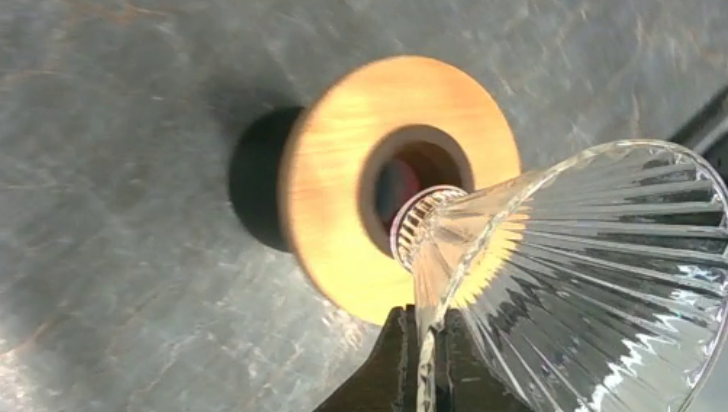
Q1. how about the spot at pixel (161, 74), is it farther than 20 centimetres from the camera
A. No B. Yes
A1. B.

Q2. Can you tell how much farther the camera is from the spot at pixel (641, 19) than from the spot at pixel (199, 269)?
A. 16.3 centimetres B. 7.7 centimetres
A2. A.

Q3. Find out if the spot at pixel (287, 92) is farther than 20 centimetres from the camera
A. No B. Yes
A3. B.

